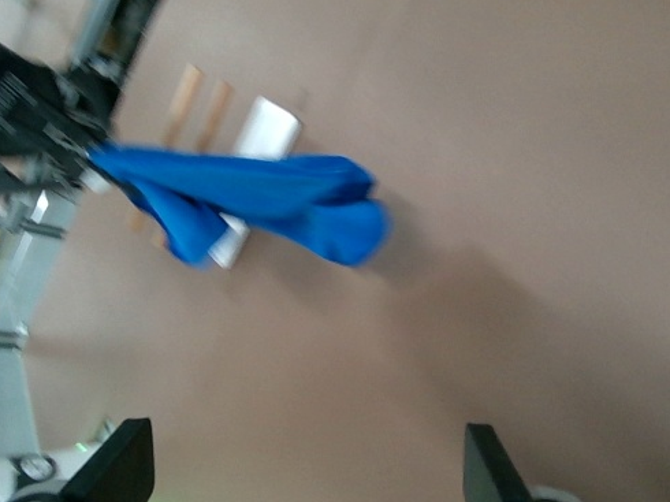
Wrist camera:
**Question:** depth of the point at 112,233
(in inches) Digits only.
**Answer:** 44.2

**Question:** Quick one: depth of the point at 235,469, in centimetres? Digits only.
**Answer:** 67.1

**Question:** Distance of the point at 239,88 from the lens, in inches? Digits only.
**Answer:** 34.4

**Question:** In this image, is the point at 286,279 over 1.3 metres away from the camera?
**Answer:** no

